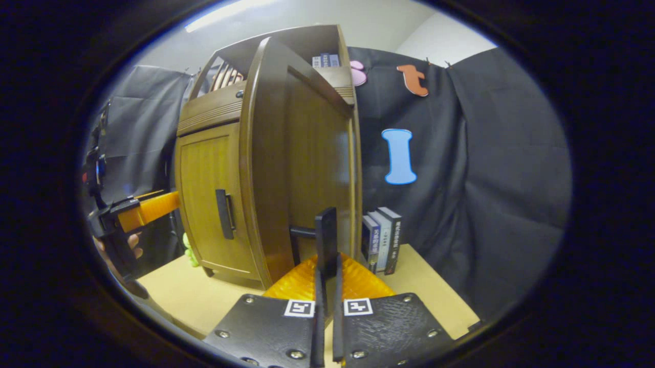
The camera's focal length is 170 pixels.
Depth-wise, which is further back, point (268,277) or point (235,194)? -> Point (235,194)
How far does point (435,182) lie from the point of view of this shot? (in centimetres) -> 74.2 cm
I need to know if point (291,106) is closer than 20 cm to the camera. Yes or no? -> Yes
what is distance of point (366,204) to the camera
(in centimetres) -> 81.4 cm
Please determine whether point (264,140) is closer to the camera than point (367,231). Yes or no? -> Yes
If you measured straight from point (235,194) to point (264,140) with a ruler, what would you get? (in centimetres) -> 32.5 cm
